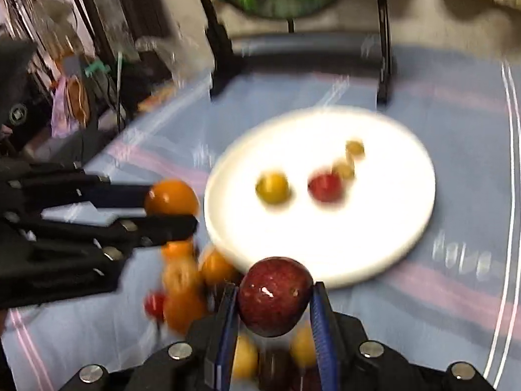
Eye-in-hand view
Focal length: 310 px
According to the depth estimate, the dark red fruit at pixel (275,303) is 10.5 cm from the camera.
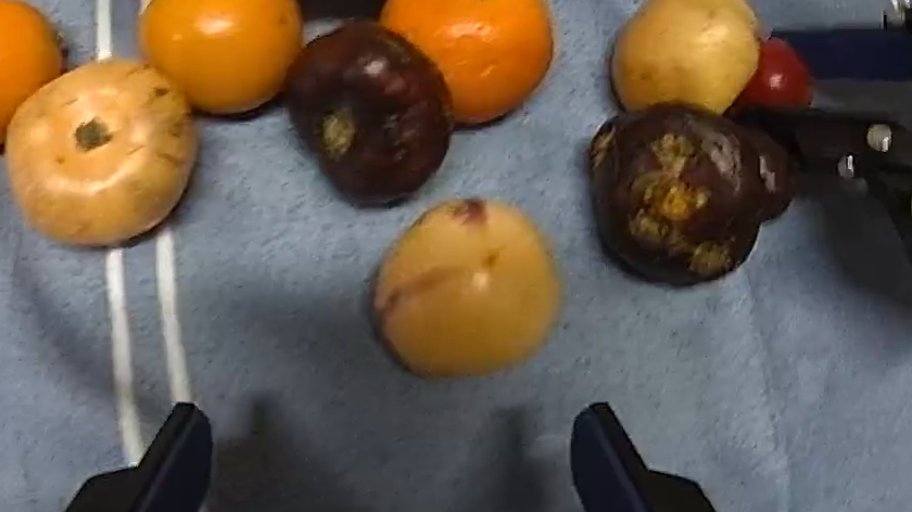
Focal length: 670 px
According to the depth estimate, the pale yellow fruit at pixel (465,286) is 13.4 cm from the camera.
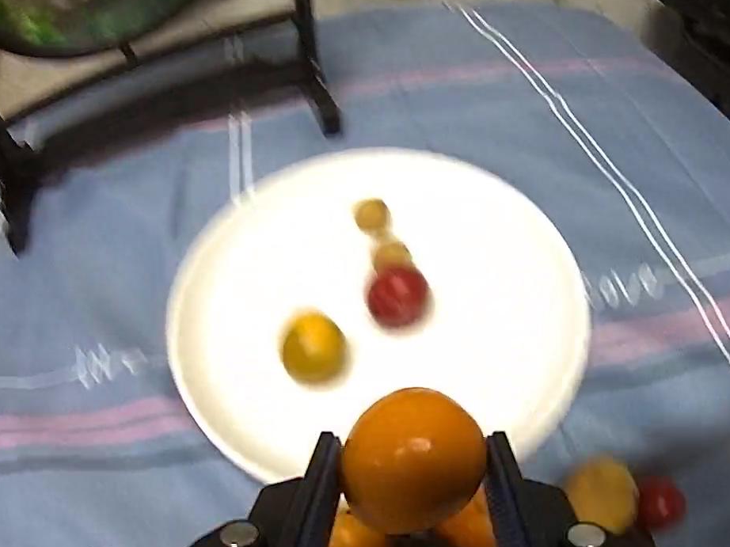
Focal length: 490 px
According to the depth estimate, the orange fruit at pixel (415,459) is 10.3 cm from the camera.
